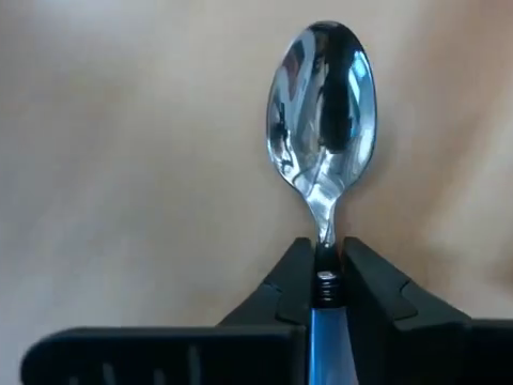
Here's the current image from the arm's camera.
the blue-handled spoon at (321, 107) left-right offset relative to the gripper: left by 0.2 cm
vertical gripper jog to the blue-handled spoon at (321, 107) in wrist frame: up by 4.5 cm
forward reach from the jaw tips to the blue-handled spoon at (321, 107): 0.6 cm
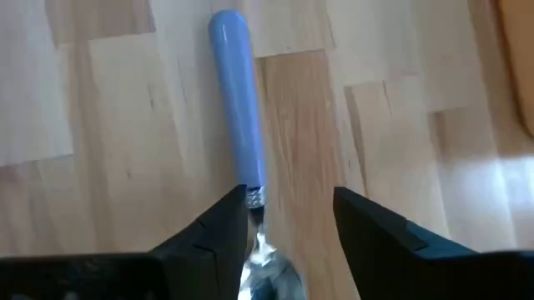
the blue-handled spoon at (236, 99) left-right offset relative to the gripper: left by 2.7 cm
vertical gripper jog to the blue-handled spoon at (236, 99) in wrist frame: up by 3.4 cm
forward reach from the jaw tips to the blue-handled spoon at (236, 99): 2.6 cm
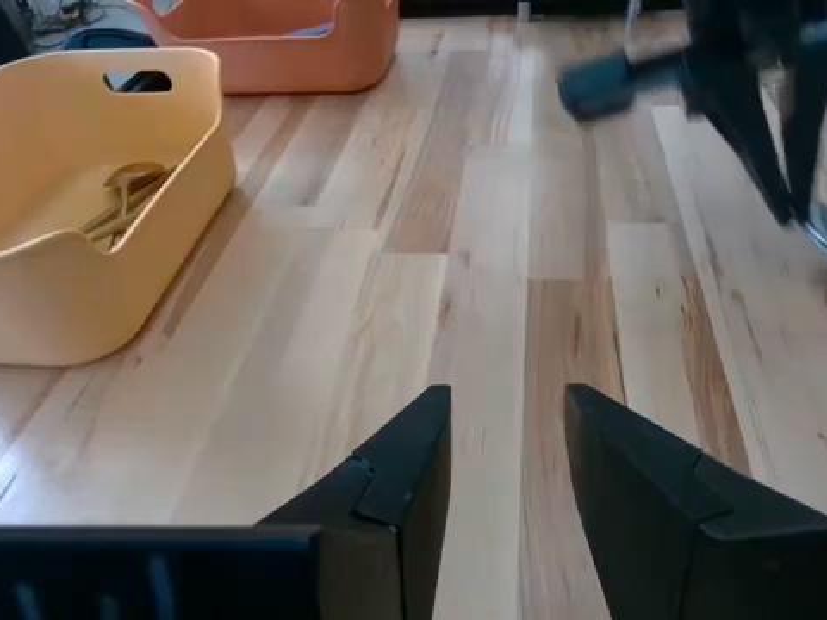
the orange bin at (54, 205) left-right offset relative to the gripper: left by 28.0 cm
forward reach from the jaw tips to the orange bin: 27.0 cm
